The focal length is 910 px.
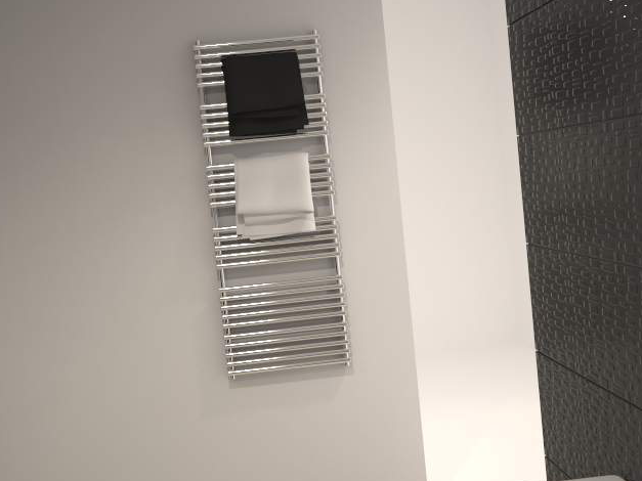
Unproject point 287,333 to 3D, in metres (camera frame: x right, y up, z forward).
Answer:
(-0.13, -0.35, 3.47)

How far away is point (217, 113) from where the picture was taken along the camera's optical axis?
338 centimetres

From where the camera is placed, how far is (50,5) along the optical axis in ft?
11.0

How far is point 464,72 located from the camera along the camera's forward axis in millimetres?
6528

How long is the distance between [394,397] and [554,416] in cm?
132

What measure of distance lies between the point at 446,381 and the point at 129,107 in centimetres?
308

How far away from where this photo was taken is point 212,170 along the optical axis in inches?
134

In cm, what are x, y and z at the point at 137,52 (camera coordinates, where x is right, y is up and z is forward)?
(-69, 71, 338)

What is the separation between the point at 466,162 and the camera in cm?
657

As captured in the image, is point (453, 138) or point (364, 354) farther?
point (453, 138)

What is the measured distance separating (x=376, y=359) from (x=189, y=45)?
55.1 inches

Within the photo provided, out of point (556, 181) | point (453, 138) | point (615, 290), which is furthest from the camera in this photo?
point (453, 138)

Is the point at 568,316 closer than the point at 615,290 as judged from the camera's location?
No

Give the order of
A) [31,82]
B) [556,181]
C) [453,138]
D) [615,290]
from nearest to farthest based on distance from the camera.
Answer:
[615,290]
[556,181]
[31,82]
[453,138]

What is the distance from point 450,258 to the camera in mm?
6605

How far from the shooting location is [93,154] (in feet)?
11.1

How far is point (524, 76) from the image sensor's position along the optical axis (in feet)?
7.32

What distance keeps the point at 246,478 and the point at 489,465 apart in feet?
3.87

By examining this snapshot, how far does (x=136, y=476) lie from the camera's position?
3.49 metres

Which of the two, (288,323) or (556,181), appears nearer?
(556,181)

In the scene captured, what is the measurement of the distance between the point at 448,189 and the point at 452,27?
3.82 feet

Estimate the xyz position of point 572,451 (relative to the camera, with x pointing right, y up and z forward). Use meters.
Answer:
(0.60, -0.50, 2.18)

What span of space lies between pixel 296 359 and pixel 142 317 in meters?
0.61
